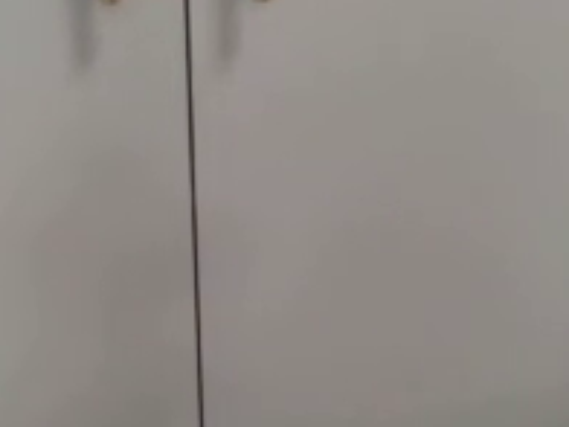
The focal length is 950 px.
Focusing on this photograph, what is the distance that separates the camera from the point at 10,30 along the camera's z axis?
0.54 m

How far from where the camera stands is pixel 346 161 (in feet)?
2.00

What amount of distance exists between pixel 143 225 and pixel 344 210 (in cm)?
13.2

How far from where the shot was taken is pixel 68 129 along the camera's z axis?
580 millimetres

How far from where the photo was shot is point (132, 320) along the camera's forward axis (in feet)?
2.18

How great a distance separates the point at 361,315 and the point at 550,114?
18.4 cm

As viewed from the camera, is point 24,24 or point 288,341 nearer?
point 24,24

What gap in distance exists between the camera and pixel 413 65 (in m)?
0.58

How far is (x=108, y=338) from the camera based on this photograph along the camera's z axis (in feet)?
2.19

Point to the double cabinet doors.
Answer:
[425,140]

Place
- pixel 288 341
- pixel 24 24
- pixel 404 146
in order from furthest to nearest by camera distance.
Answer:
pixel 288 341 → pixel 404 146 → pixel 24 24

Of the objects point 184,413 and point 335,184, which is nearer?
point 335,184

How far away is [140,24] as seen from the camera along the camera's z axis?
0.55 meters

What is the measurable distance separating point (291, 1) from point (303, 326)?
238 millimetres

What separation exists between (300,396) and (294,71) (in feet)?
0.87

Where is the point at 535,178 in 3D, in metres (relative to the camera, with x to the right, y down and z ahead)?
(0.159, -0.020, 0.632)

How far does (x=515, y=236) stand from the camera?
0.66m

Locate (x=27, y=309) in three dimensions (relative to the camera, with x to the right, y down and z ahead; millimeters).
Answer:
(-181, 67, 647)
